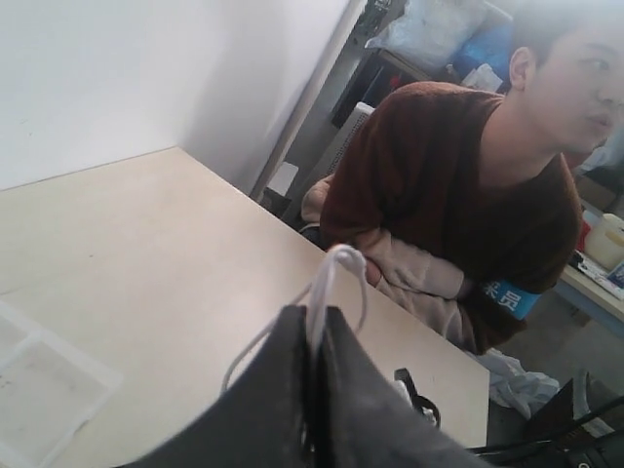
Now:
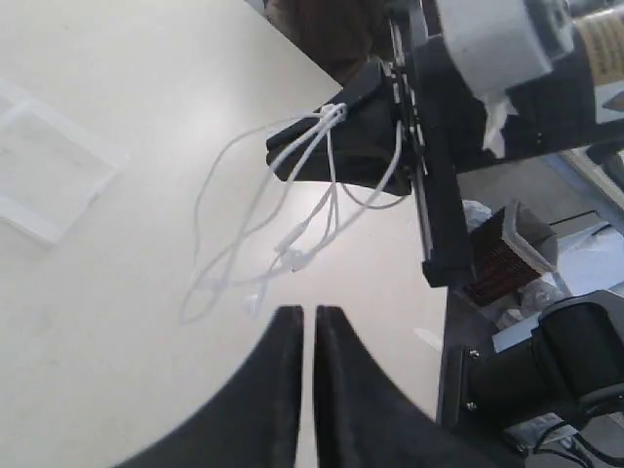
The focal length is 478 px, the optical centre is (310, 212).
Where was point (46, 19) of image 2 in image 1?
[74, 248]
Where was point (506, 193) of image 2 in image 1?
[575, 360]
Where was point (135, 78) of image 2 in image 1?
[147, 292]
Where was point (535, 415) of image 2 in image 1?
out of view
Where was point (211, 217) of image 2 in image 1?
hidden
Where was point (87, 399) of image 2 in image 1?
out of view
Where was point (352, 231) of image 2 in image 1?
hidden
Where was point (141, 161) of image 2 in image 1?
[139, 378]
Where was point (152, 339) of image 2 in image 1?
out of view
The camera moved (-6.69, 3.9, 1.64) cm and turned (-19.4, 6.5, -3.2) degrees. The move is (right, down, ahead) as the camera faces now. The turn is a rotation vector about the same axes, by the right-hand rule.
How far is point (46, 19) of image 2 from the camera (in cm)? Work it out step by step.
Match in image 1: (74, 248)
Lens distortion: small
Corrected for the turn = (74, 248) rotated by (19.4, -6.5, 3.2) degrees = (-6, 63)
Shift in x = -6 - 46 = -52 px
Pixels from centre = -6 - 310 = -316 px
Depth = (focal length * move right - pixels from centre * move ahead) / shift = (478 * (-6.69) - (-316) * 1.64) / (-52) = (-3197.82 - (-518.24)) / (-52) = -2679.58 / (-52) = 51.5 cm
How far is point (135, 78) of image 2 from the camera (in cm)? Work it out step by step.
Match in image 1: (147, 292)
Lens distortion: small
Corrected for the turn = (147, 292) rotated by (19.4, -6.5, 3.2) degrees = (83, 117)
Shift in x = 83 - 135 = -52 px
Pixels from centre = 83 - 310 = -227 px
Depth = (focal length * move right - pixels from centre * move ahead) / shift = (478 * (-6.69) - (-227) * 1.64) / (-52) = (-3197.82 - (-372.28)) / (-52) = -2825.54 / (-52) = 54.3 cm
